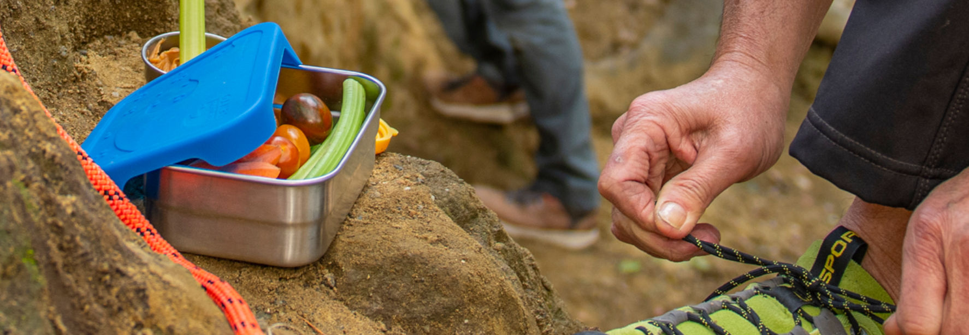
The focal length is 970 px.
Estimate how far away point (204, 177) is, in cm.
63.5
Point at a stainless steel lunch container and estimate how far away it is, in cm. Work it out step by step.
Position in the image: (265, 199)
Endpoints: (175, 246), (378, 124)
Size in the image = sqrt((378 - 175)^2 + (246 - 124)^2) = 237 px
Real size ≈ 16.1 cm
Depth = focal length * real size / size in the image = 970 * 16.1 / 237 = 65.9 cm
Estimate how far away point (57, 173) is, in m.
0.523
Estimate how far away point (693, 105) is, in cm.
78.8
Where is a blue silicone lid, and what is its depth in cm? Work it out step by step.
Position in the image: (198, 107)
Endpoints: (95, 162), (295, 53)
Size in the image = sqrt((295 - 95)^2 + (162 - 53)^2) = 228 px
Real size ≈ 15.4 cm
Depth = focal length * real size / size in the image = 970 * 15.4 / 228 = 65.5 cm
